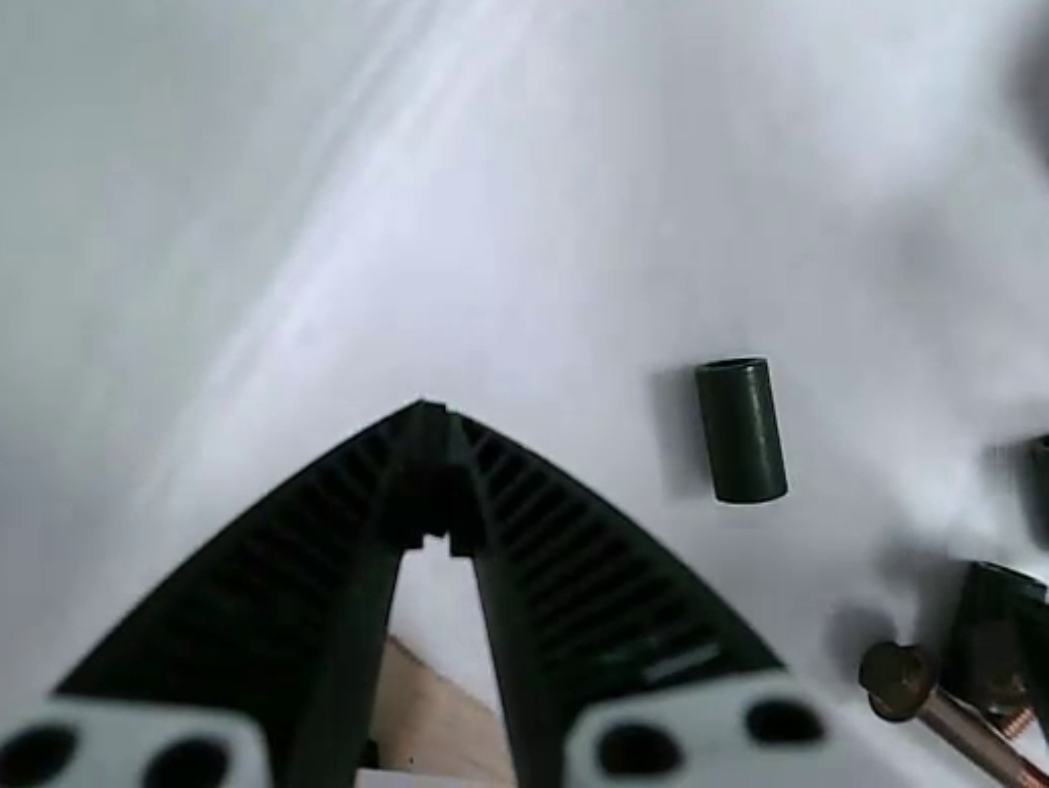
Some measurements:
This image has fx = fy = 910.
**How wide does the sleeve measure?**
~2 cm.

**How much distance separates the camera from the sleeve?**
~22 cm.

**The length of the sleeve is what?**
~4 cm.

